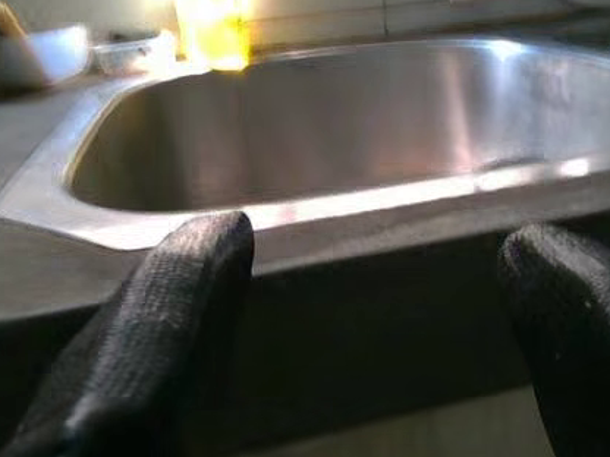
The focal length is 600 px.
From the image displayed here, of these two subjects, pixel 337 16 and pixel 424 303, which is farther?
pixel 337 16

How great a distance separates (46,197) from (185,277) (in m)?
0.257

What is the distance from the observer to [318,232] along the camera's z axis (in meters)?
0.232

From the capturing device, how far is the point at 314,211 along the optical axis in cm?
25.0

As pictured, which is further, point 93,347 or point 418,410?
point 418,410

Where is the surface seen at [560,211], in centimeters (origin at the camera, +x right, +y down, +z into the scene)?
(9.8, -0.6, 22.4)

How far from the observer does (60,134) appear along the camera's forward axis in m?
0.439

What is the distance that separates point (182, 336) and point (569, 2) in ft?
2.808

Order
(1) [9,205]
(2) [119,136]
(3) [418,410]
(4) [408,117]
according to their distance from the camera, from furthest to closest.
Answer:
(4) [408,117]
(2) [119,136]
(1) [9,205]
(3) [418,410]

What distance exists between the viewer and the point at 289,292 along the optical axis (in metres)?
0.212

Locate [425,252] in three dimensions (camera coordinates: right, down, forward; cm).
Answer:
(4.4, 0.9, 21.6)

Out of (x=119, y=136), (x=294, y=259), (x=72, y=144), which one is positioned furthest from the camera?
(x=119, y=136)

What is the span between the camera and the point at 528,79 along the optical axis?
1.978 ft

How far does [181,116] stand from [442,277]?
483mm

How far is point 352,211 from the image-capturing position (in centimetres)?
24.5

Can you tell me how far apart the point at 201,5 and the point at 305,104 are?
16.3 centimetres

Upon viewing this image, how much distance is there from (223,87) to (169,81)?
0.066m

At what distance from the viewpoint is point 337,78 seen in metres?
0.701

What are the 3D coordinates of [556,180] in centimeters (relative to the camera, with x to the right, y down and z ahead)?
(10.8, -2.0, 25.0)

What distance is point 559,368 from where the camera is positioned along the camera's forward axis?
0.081 metres

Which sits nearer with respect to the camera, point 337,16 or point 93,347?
point 93,347

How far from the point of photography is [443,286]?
0.223 metres

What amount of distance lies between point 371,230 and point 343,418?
76 mm
